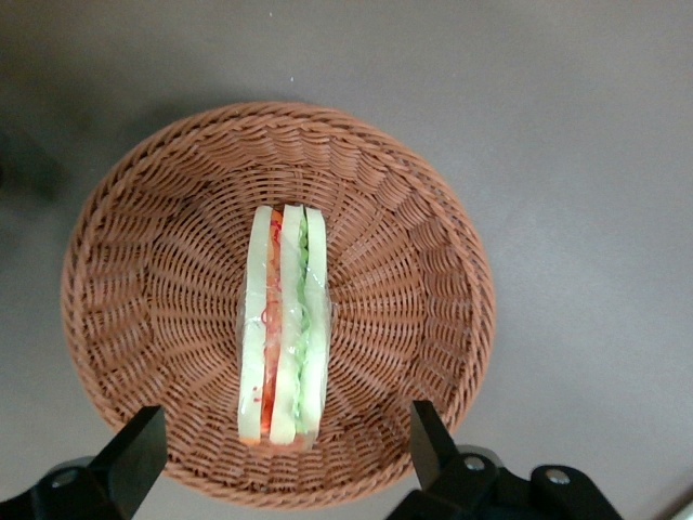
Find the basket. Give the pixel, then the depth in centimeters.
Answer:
(142, 272), 31.5 centimeters

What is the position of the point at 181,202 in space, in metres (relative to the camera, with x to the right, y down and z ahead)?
(-0.123, -0.047, 0.308)

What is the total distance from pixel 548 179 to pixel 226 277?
0.25 m

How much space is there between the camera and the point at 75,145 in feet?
1.00

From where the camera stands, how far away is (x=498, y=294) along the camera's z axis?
33.3 cm

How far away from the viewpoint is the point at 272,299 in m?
0.25

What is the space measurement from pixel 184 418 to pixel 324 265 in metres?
0.18

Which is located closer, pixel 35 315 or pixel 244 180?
pixel 244 180

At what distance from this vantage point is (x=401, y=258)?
0.31 meters

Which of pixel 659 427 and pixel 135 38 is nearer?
pixel 135 38

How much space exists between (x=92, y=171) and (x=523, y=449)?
1.373 ft

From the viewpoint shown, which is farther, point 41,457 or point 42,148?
point 41,457

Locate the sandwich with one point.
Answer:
(283, 326)

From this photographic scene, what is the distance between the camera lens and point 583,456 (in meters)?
0.37

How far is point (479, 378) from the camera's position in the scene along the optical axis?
0.948 feet

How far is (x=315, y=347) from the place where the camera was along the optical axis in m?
0.24

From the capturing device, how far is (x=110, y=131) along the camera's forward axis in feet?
1.00

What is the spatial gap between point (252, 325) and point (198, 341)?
10.8 centimetres

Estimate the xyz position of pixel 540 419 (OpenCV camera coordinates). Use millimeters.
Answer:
(165, 133, 361)
